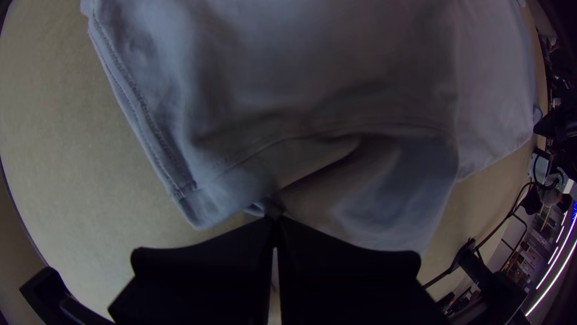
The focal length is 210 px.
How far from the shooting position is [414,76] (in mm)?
92

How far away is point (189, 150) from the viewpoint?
0.095 meters

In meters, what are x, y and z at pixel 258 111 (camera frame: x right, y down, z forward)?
(-0.008, -0.025, 0.094)

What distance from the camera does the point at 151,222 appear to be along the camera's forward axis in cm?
11.8

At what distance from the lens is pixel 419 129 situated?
102 millimetres

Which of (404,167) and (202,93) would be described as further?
(404,167)

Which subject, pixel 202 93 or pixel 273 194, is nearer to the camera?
pixel 202 93

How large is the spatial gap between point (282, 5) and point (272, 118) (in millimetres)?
56

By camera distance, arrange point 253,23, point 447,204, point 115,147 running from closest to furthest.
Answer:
point 253,23
point 115,147
point 447,204

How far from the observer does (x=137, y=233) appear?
0.120 m

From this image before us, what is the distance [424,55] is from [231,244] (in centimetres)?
13.8

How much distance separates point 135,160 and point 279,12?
11.2 cm

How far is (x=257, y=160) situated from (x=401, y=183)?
91 mm

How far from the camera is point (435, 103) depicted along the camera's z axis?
9.6 centimetres

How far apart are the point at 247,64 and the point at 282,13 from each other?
0.099ft

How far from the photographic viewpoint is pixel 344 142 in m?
0.103

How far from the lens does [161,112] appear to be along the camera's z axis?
0.088m

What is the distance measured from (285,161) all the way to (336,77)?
49 mm

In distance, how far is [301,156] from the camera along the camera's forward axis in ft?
0.335

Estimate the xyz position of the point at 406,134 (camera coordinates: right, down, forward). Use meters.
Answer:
(0.077, -0.018, 0.103)

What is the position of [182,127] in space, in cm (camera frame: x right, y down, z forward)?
(-4.4, -1.8, 9.1)

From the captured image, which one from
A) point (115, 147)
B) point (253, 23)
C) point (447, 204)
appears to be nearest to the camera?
point (253, 23)

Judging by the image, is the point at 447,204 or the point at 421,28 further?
the point at 447,204
